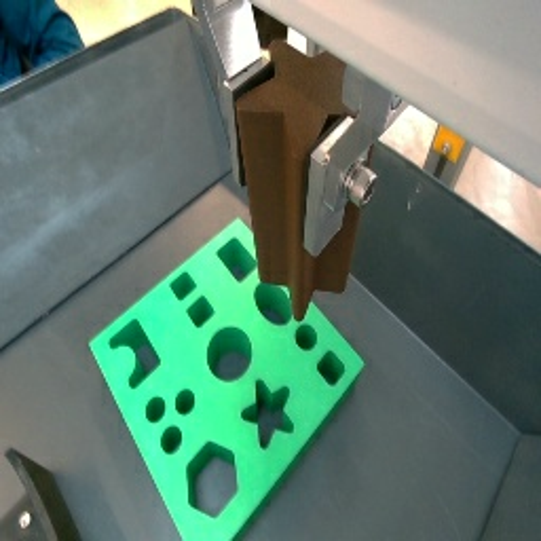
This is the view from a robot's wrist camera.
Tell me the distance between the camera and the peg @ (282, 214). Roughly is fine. approximately 158 millimeters
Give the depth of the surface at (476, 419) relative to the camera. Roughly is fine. approximately 398 millimeters
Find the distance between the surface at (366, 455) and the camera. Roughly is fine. approximately 378 millimeters
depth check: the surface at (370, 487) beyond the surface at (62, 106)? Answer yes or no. no
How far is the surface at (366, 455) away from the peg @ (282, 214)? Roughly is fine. approximately 304 millimeters
